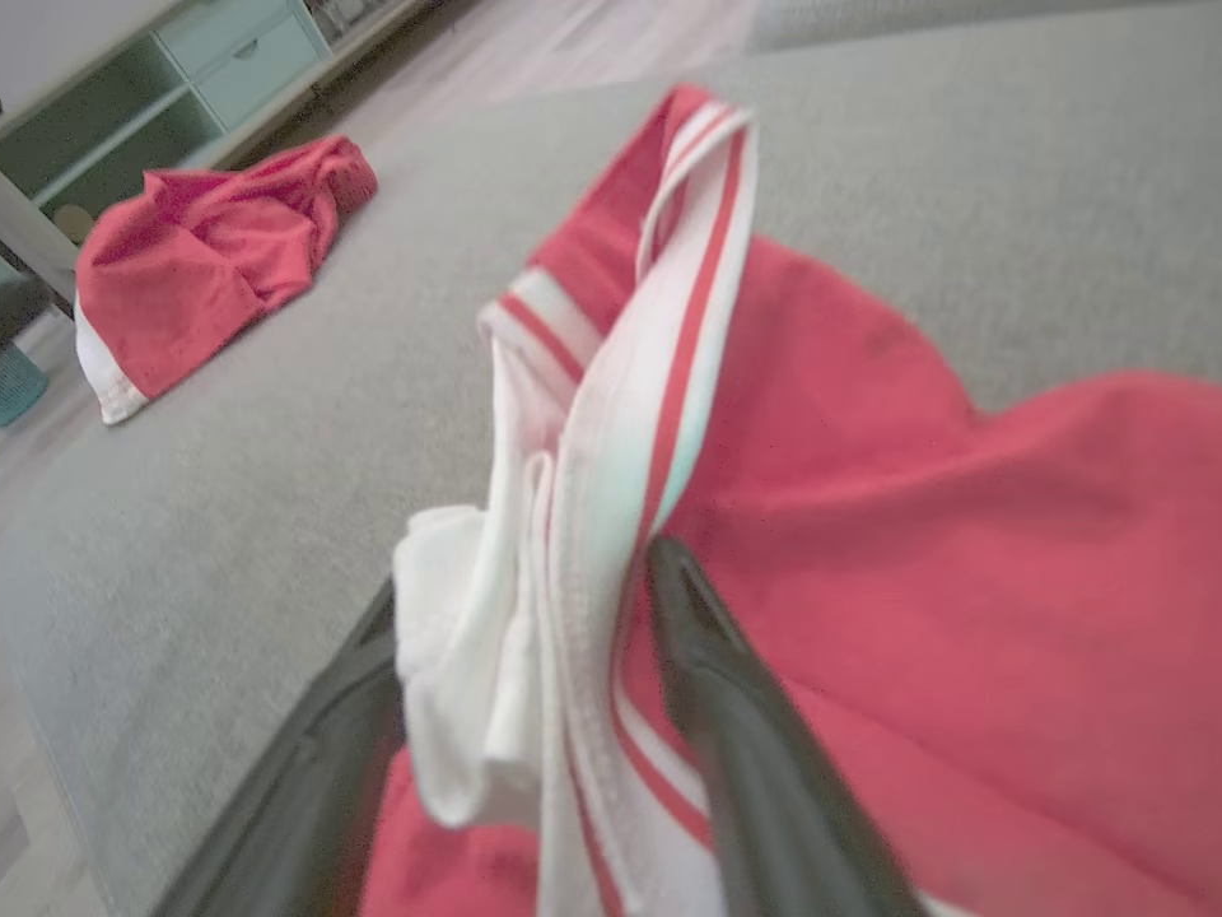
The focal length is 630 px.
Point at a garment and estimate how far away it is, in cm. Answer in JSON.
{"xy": [205, 252], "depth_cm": 34.3}
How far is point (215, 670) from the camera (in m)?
0.21
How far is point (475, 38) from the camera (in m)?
2.02
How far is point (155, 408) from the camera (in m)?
0.35
